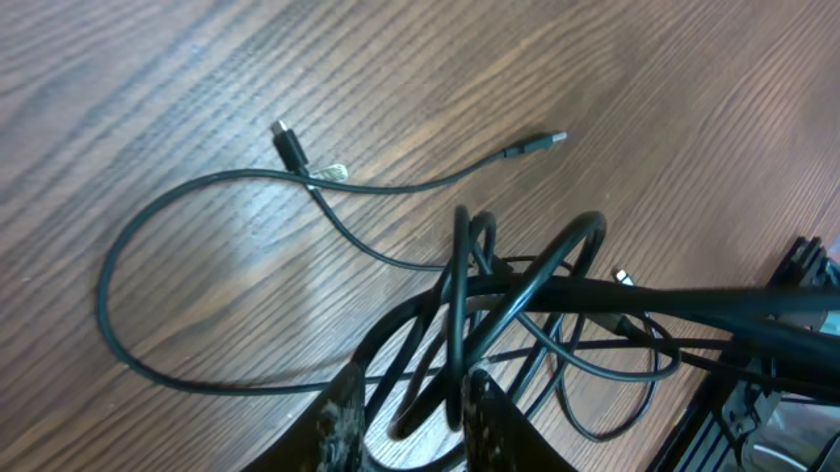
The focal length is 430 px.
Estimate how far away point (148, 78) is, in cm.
21.0
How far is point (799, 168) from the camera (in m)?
0.484
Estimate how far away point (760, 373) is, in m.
0.404
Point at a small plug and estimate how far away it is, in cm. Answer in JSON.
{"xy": [286, 144], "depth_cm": 23.8}
